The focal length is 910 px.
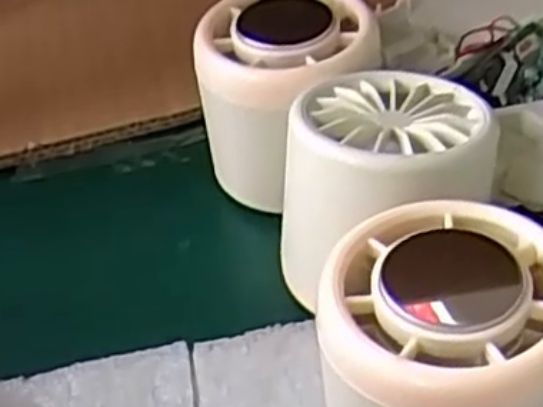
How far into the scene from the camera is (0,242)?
30.6cm

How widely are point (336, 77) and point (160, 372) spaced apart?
0.10 metres

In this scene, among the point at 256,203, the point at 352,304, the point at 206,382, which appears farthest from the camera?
the point at 256,203

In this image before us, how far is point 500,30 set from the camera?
0.985ft

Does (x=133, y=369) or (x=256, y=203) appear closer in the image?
(x=133, y=369)

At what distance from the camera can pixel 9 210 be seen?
31.7cm

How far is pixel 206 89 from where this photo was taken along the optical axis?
28.4 cm

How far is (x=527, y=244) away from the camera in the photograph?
200mm

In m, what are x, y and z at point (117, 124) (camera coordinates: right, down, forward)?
(-0.055, -0.028, 0.326)

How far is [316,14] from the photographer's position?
0.28 metres

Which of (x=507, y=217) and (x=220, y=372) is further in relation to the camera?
(x=220, y=372)

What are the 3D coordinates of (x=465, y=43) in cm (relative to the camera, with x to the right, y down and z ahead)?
(6.3, -5.2, 30.3)

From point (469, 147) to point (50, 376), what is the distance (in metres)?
0.13

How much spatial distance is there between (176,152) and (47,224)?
0.05m

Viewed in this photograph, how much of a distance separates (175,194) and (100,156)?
0.110 ft

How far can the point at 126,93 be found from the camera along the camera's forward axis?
0.33 meters

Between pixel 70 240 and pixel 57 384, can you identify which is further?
pixel 70 240

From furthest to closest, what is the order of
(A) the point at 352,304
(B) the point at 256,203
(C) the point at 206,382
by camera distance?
(B) the point at 256,203, (C) the point at 206,382, (A) the point at 352,304

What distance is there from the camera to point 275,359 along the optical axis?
25.1cm

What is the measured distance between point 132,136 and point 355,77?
102 millimetres

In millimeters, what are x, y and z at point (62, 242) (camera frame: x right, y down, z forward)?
(-70, 13, 303)

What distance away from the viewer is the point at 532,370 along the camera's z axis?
17.5 cm

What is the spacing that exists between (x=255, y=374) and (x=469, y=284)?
7.2 centimetres
